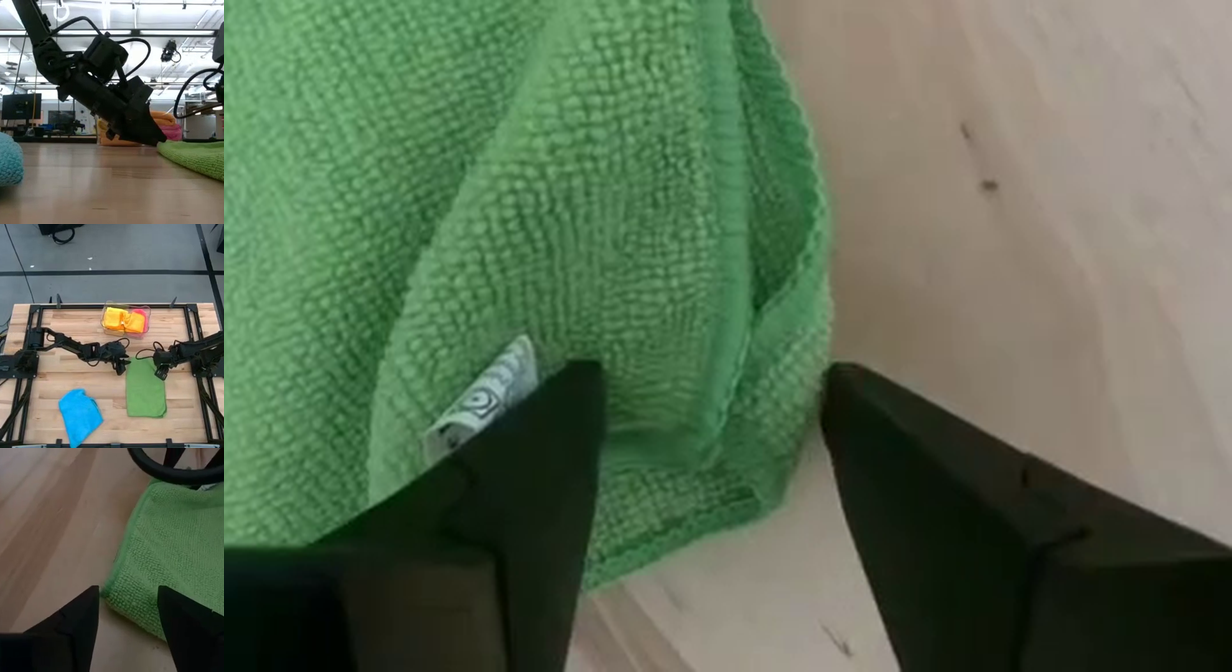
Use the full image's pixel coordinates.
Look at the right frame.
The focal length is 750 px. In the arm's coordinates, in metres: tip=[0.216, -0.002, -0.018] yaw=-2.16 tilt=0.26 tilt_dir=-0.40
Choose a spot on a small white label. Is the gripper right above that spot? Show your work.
Small white label: at (477, 401)
Going straight down, the gripper lands at: (730, 388)
Error right in the picture ≈ -0.035 m
Error up in the picture ≈ 0.001 m
Picture right, in the arm's axes = (cos(yaw), sin(yaw)) = (cos(-2.16), sin(-2.16)) = (-0.556, -0.831)
Picture up, in the arm's axes = (-sin(yaw), cos(yaw)) = (0.831, -0.556)
Move = error right * picture right + error up * picture up = -0.035 * (-0.556, -0.831) + 0.001 * (0.831, -0.556) = (0.020, 0.029) m
Goal = tip + move = (0.216, -0.002) + (0.020, 0.029) = (0.236, 0.027) m
Distance to move = sqrt(0.020^2 + 0.029^2) = 0.035 m
Lined up (within 0.02 m)? 0.035 >= 0.02, so no
